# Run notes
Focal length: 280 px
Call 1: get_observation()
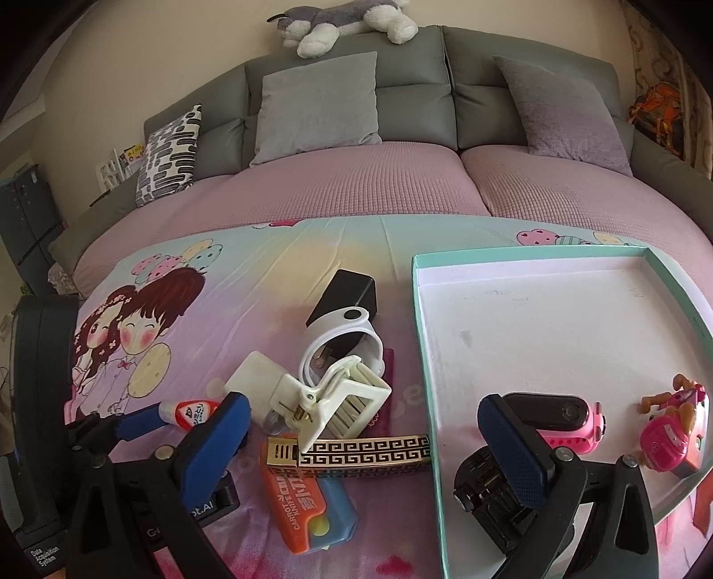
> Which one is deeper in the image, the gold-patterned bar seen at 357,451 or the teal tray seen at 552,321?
teal tray
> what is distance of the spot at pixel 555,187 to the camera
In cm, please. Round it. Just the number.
36
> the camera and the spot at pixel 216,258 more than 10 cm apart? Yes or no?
Yes
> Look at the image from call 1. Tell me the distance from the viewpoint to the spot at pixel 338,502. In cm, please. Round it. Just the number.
11
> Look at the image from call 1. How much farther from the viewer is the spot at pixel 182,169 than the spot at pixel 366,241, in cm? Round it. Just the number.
50
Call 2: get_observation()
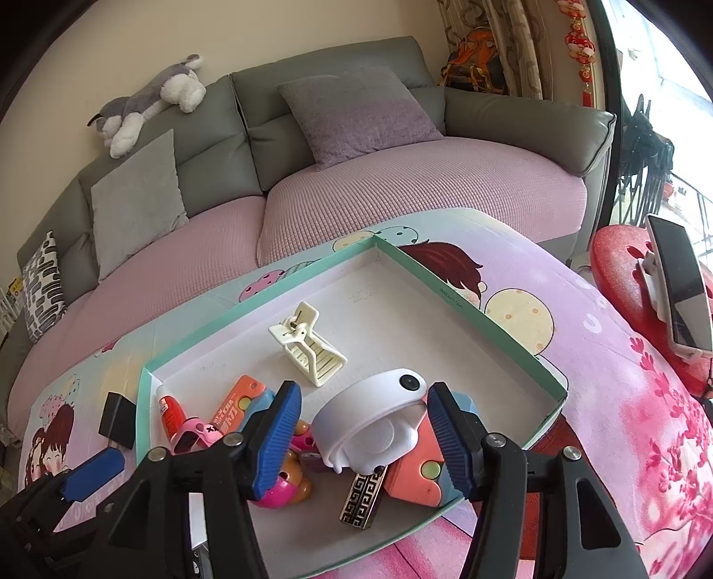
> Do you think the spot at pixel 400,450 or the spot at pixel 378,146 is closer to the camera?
spot at pixel 400,450
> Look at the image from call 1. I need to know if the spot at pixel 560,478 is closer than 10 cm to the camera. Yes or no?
Yes
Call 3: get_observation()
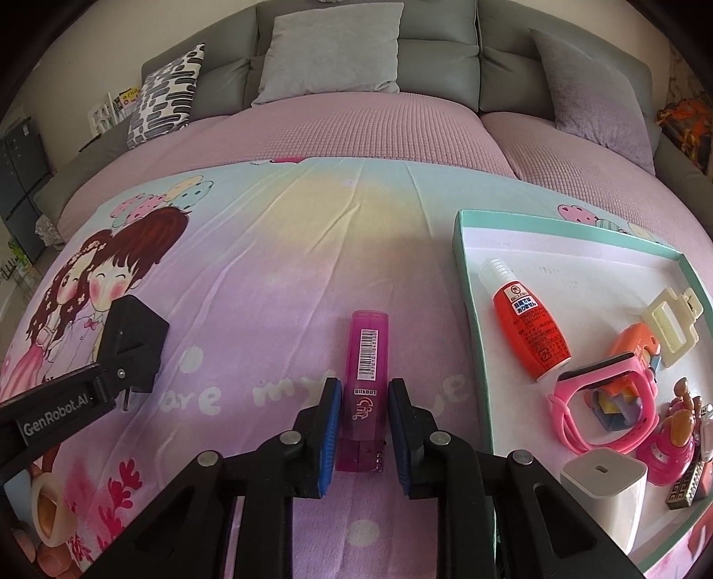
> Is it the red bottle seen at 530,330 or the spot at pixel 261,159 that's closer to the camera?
red bottle seen at 530,330
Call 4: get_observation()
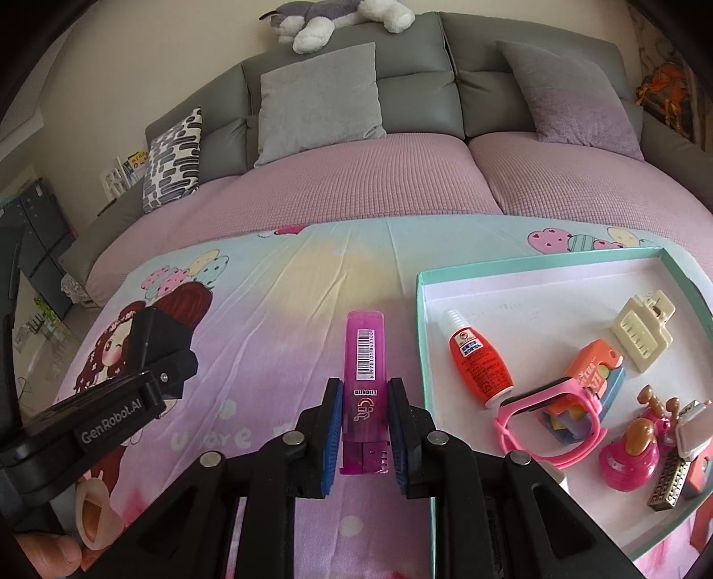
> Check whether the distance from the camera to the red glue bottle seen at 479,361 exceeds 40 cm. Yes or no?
No
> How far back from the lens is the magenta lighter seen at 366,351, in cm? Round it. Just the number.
13
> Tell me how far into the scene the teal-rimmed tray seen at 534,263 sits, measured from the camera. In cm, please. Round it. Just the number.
19
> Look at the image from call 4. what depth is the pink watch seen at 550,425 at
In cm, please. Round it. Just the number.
13
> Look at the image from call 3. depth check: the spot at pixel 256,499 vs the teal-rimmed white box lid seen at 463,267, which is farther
teal-rimmed white box lid seen at 463,267
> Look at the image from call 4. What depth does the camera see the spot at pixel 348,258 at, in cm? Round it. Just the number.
28
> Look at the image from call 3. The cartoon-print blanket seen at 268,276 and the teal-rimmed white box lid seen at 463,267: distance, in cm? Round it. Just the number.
12
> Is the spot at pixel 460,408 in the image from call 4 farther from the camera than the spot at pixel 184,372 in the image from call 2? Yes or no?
No
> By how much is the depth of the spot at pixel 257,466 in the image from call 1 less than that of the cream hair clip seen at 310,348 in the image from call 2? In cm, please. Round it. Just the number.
4
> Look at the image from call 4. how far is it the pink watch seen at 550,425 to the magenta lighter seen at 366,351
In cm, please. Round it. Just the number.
12
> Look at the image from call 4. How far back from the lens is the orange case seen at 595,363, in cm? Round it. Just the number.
12
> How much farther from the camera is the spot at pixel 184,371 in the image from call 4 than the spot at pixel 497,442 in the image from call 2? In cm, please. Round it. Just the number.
7
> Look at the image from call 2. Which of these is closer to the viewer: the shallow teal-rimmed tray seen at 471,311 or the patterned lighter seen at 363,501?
patterned lighter
